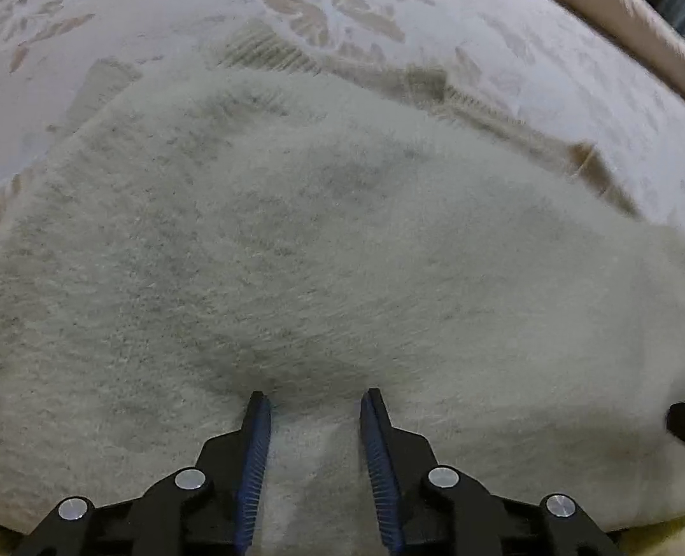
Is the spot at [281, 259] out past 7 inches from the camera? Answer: no
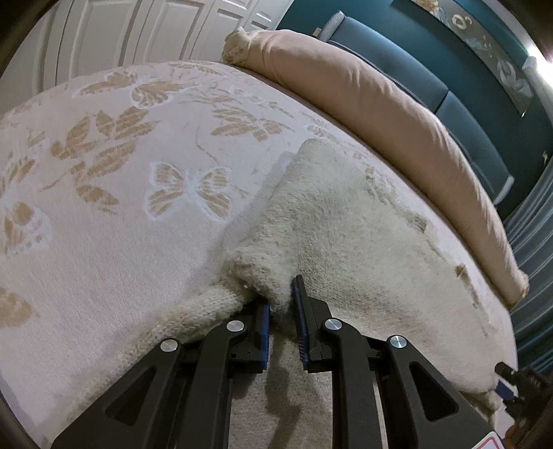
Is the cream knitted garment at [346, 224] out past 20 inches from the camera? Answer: no
